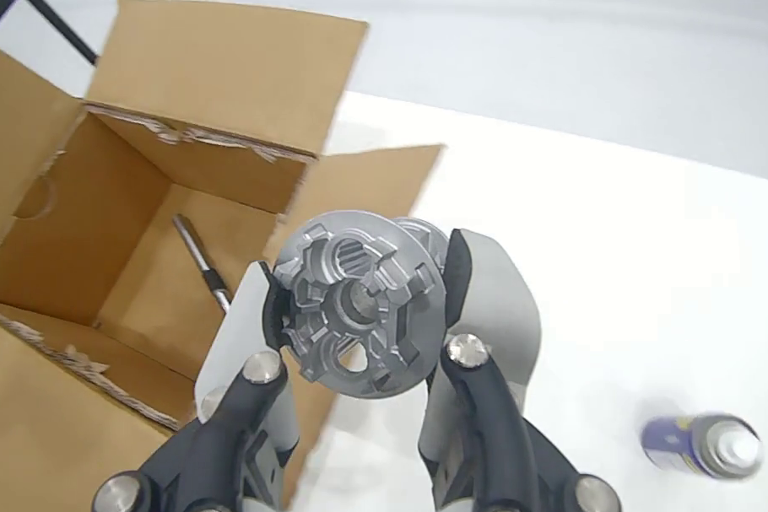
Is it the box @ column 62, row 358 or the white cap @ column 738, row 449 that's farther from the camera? box
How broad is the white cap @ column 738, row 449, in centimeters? 2.6
